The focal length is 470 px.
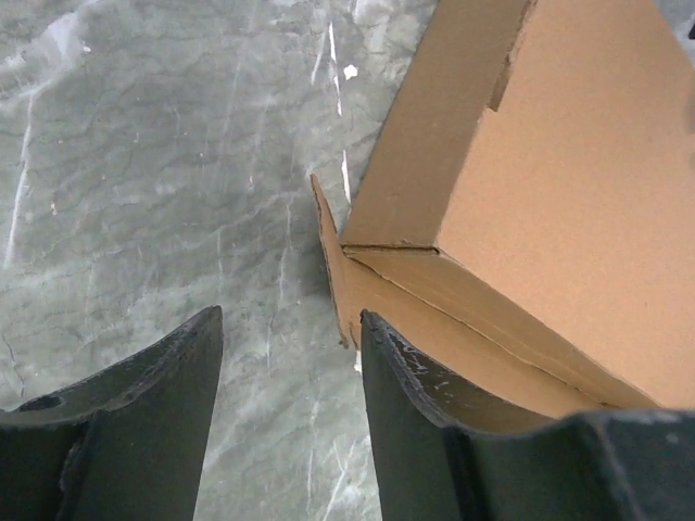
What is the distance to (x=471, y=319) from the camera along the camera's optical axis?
252 millimetres

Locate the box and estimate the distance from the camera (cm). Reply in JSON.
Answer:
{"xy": [589, 194], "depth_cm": 22.5}

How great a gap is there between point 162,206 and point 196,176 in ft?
0.060

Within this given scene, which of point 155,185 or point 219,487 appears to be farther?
point 219,487

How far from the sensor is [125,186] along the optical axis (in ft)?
0.554

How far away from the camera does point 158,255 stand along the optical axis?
177 mm

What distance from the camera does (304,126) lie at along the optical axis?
0.210m

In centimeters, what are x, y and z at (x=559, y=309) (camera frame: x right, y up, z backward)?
(9.4, -2.2, -21.5)

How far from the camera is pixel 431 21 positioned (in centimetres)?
24.7

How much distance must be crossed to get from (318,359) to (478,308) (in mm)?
80

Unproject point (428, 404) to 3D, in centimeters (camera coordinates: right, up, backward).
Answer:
(1.3, -2.4, -7.8)

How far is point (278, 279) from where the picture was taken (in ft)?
0.678

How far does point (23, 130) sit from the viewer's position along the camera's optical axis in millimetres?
150

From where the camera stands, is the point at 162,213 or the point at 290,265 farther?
the point at 290,265

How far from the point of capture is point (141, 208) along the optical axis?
172mm

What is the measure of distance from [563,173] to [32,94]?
211 mm

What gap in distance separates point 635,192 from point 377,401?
0.678ft
